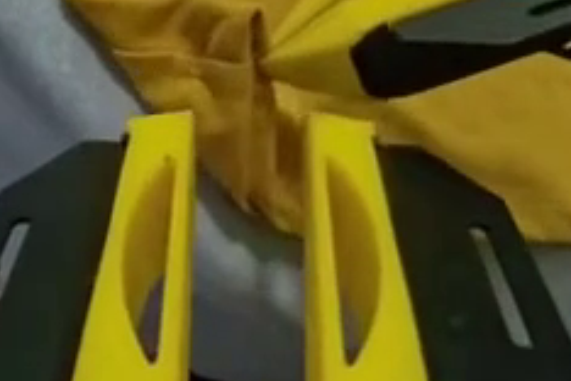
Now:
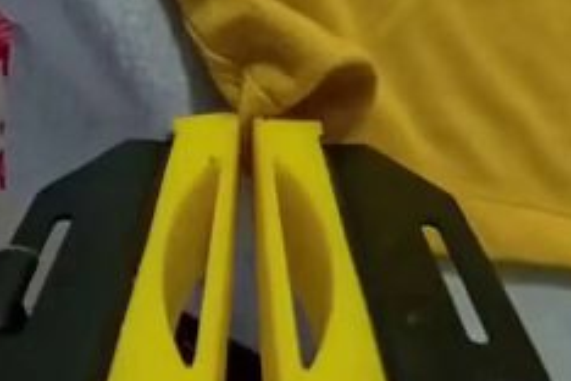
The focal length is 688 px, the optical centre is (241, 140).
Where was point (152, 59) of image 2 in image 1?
[88, 100]
